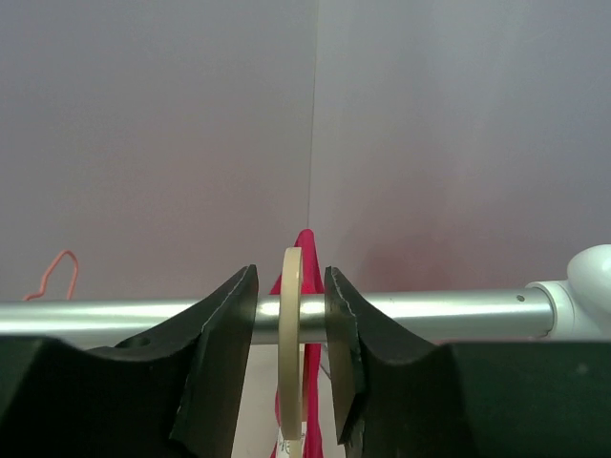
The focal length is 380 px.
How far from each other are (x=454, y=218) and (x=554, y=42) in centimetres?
17.5

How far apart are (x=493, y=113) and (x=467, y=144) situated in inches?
1.49

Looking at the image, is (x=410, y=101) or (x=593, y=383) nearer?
(x=593, y=383)

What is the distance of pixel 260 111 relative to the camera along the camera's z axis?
0.495 m

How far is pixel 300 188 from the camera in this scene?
619mm

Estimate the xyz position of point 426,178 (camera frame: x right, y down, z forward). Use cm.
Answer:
(13.0, -6.0, 40.3)

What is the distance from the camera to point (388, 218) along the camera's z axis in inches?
18.95

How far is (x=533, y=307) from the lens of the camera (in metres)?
0.150

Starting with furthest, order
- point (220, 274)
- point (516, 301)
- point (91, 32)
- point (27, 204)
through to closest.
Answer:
point (220, 274) → point (27, 204) → point (91, 32) → point (516, 301)

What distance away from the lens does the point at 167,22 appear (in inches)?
15.01

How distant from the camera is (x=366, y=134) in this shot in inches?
18.19

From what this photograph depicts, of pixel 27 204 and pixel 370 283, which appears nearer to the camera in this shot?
pixel 27 204

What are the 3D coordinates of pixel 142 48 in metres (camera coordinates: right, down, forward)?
(-0.168, -0.193, 0.382)

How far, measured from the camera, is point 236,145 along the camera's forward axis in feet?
1.659

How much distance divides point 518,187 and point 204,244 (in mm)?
429

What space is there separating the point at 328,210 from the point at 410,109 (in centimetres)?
24.3

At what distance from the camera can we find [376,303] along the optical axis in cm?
15.2

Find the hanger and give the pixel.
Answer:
(290, 324)

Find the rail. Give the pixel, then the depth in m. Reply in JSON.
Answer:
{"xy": [439, 315], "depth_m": 0.149}
